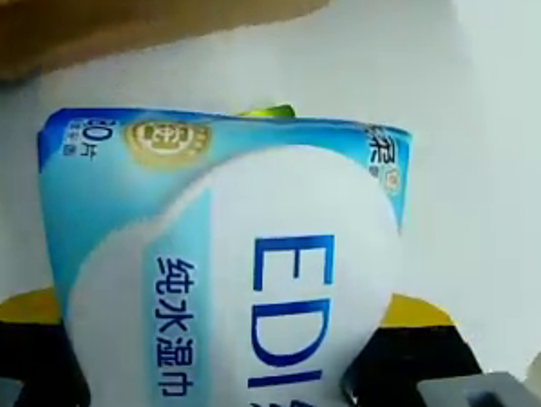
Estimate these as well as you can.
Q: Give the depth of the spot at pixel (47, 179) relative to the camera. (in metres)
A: 0.065 metres
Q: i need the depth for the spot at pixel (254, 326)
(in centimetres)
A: 7.6 centimetres
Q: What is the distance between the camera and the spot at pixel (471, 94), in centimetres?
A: 26.0 centimetres
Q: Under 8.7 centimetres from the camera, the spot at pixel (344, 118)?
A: No
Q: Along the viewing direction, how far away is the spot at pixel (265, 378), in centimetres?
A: 7.9 centimetres
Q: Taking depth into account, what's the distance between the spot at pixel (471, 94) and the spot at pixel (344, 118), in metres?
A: 0.126 metres
